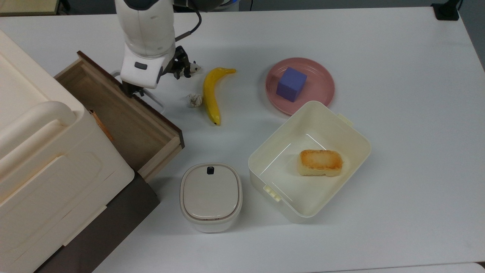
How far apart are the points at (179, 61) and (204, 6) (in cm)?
21.8
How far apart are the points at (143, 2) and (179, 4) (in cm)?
11.9
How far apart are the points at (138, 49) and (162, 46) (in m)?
0.041
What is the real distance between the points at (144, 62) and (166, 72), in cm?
9.1
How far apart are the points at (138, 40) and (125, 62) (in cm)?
7.4
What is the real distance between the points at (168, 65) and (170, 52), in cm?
5.8
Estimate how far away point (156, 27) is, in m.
0.513
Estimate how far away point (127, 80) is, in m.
0.597
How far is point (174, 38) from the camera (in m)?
0.602
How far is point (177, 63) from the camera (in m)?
0.771
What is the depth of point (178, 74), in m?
0.794
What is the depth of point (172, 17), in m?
0.533
